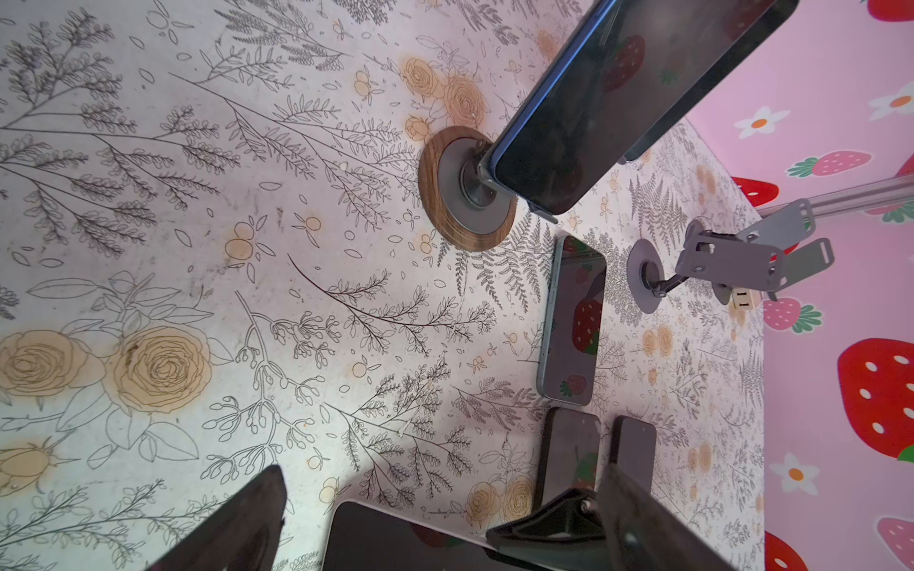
Q1. Turned upside down by a half turn, would the image show the grey phone stand at (738,260) in its left half?
A1. yes

Q2. If only the left half of the picture were blacked out, would the grey phone stand at (738,260) be mostly blacked out too?
A2. no

Q3. Would you need to subtract from the blue-edged phone at (645,54)'s x-coordinate to reach the centre's x?
A3. yes

Q4. Would you agree or disagree with calling it a mistake to say the dark phone at (569,453) is left of the gripper from the camera's view?
A4. agree

